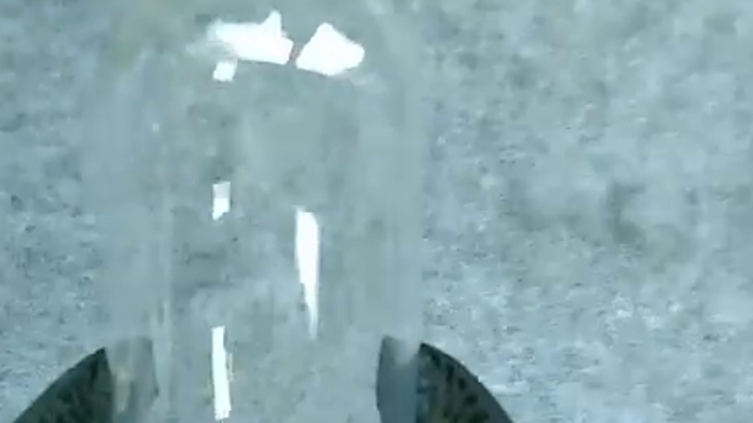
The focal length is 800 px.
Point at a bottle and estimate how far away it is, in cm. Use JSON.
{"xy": [263, 124], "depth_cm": 15.9}
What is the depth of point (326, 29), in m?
0.163
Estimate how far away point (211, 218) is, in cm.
15.9
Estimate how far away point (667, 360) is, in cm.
20.3
